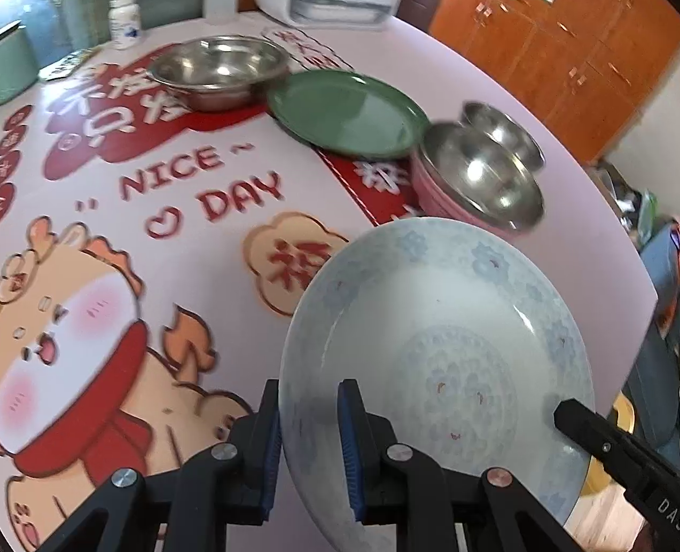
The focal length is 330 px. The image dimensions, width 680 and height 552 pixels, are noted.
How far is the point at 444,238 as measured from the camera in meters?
0.166

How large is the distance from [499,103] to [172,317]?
2.026ft

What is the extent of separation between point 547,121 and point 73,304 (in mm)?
2100

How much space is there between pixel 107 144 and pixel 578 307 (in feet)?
1.715

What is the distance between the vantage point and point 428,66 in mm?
496

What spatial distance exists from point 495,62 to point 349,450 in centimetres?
221.2

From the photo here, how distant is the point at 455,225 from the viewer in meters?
0.165

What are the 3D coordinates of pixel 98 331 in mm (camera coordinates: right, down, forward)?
(-159, 33, 172)

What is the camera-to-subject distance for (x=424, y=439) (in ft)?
0.442

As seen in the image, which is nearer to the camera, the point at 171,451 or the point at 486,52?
the point at 171,451

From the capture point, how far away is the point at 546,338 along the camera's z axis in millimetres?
165

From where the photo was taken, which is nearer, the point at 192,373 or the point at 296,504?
the point at 296,504

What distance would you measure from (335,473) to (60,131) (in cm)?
43.2

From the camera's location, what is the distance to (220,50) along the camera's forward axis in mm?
314

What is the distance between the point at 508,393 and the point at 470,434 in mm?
35

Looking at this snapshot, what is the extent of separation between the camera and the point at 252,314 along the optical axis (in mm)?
206

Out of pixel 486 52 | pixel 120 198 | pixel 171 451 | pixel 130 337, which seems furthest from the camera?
pixel 486 52

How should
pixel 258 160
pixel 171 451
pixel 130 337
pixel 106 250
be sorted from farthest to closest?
pixel 258 160, pixel 106 250, pixel 130 337, pixel 171 451

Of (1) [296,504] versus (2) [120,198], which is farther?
(2) [120,198]

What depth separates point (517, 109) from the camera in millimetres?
512

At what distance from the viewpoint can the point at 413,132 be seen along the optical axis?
12.86 inches

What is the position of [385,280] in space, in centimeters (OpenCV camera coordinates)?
(2.2, 0.2, 15.6)

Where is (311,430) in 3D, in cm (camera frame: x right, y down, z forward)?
(-1.0, 5.8, 11.4)
